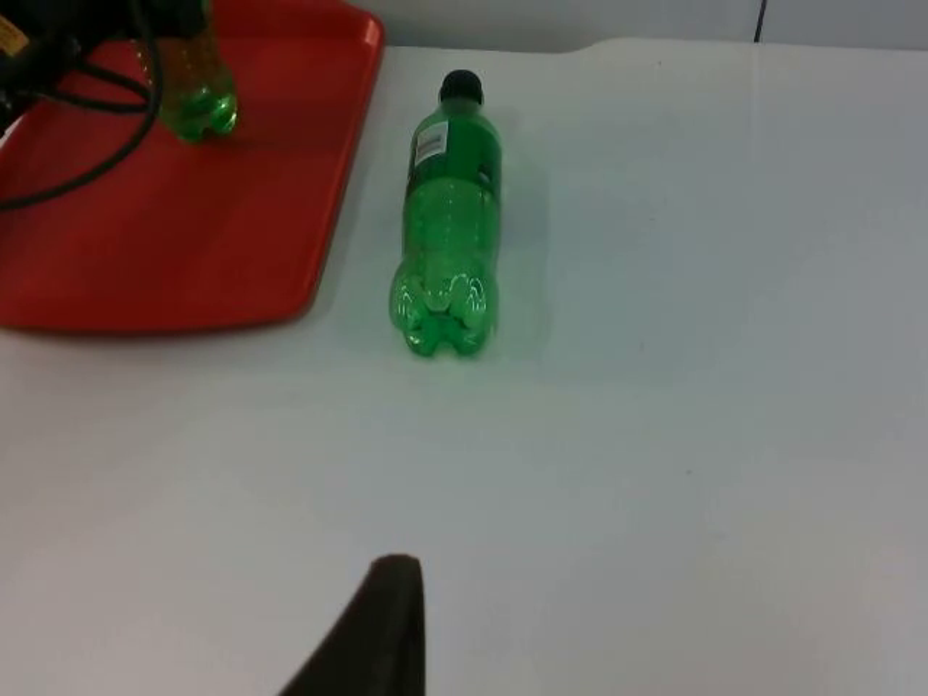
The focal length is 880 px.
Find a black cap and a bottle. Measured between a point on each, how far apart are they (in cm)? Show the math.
Black cap: pixel (461, 86), depth ~ 61.3 cm
Bottle: pixel (442, 293), depth ~ 47.9 cm
Difference in the image plane ~ 15.6 cm
Depth difference = 61.3 - 47.9 = 13.4 cm
Straight-line distance = sqrt(difference in the image plane**2 + depth difference**2) = sqrt(15.6**2 + 13.4**2) = 20.6 cm
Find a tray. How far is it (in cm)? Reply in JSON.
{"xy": [195, 238], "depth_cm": 58.5}
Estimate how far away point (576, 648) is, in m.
0.395
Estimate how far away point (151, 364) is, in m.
0.521
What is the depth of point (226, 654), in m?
0.404
